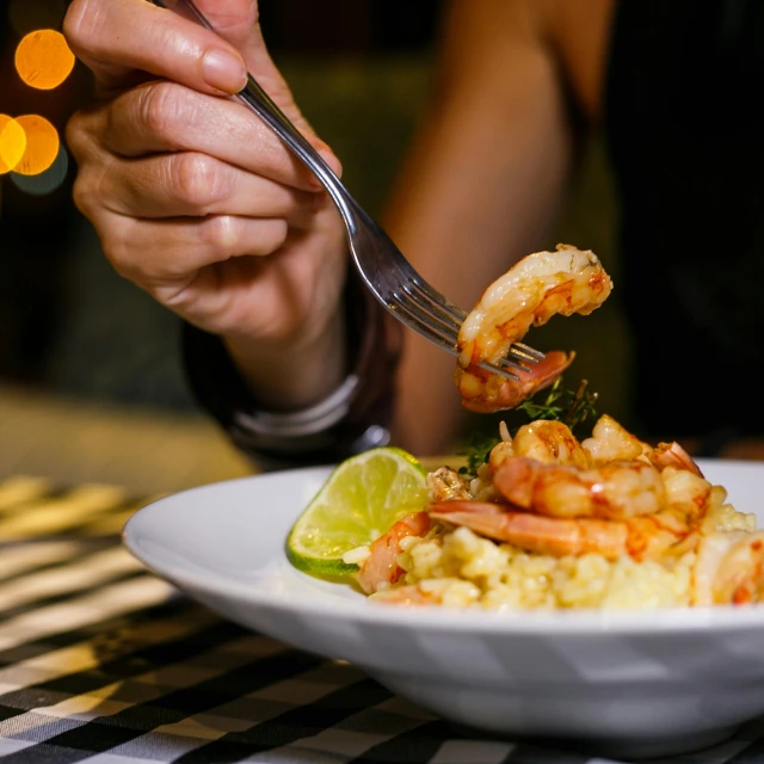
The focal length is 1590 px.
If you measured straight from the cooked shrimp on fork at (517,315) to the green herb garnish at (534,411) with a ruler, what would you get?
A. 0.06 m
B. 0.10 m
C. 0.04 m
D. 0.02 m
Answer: C
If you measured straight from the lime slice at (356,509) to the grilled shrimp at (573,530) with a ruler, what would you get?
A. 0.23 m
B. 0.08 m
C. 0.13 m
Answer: C
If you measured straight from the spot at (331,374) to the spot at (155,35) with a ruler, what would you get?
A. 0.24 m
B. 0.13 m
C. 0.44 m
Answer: A
